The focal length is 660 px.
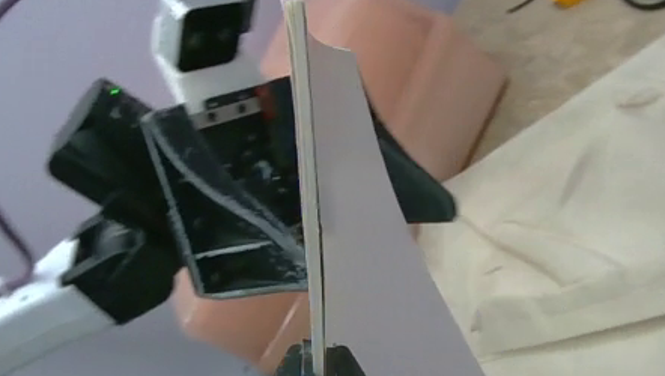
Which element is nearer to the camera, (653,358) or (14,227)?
(653,358)

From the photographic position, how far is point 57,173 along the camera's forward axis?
414 mm

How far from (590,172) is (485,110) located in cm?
21.7

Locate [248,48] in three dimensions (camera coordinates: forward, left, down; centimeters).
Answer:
(83.7, 10.7, -17.9)

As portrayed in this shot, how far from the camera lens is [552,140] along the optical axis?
57.2cm

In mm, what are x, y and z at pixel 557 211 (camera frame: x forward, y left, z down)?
(532, -183, 19)

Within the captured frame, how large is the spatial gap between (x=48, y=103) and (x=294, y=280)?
576mm

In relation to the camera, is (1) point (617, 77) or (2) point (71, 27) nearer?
(1) point (617, 77)

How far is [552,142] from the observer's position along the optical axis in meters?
0.570

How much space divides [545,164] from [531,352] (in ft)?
0.522

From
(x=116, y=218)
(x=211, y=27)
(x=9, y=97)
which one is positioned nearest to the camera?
(x=211, y=27)

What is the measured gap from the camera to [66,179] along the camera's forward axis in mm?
417

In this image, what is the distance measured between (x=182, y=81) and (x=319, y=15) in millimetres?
346

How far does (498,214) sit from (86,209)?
1.669ft

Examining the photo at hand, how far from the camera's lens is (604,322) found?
469 millimetres

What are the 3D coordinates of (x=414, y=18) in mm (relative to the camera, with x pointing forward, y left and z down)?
(657, -82, -171)

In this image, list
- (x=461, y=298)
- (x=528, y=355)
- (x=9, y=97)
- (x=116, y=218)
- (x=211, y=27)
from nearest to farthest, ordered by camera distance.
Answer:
(x=211, y=27)
(x=116, y=218)
(x=528, y=355)
(x=461, y=298)
(x=9, y=97)

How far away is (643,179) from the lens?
483 mm

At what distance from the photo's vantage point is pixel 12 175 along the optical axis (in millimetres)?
774

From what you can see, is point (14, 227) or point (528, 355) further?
point (14, 227)

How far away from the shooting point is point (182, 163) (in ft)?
1.062

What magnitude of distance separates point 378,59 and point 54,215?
0.448 metres

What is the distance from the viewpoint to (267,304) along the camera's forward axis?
67.1 centimetres
